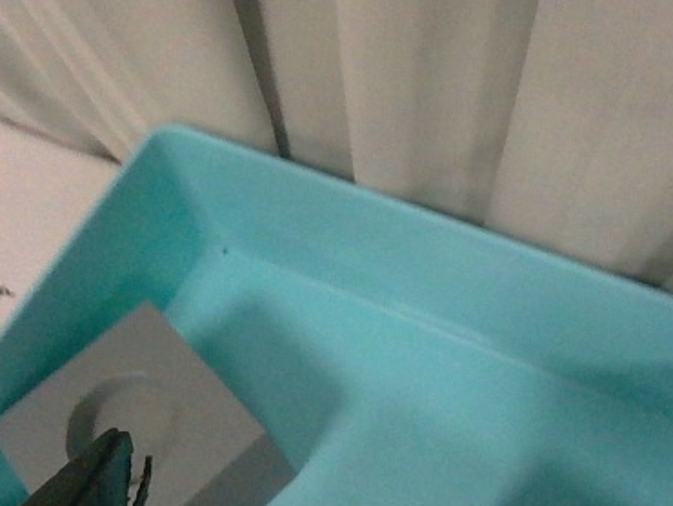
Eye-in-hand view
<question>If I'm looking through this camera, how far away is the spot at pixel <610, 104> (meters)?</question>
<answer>0.230 m</answer>
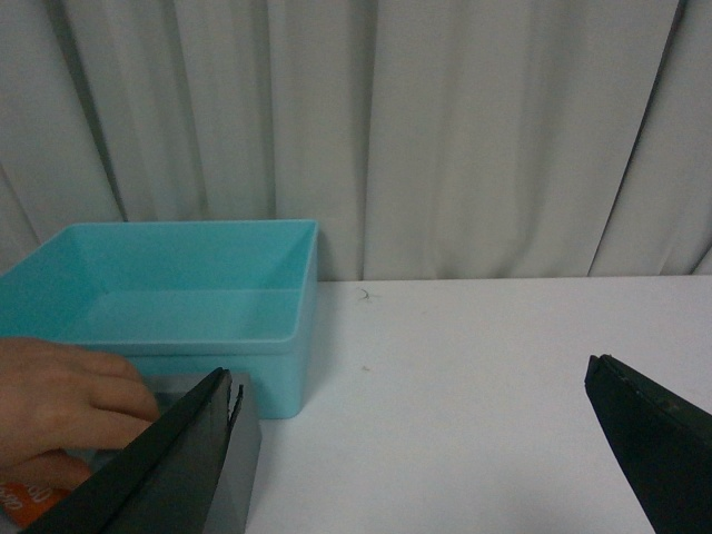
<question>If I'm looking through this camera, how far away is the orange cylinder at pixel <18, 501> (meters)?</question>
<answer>0.308 m</answer>
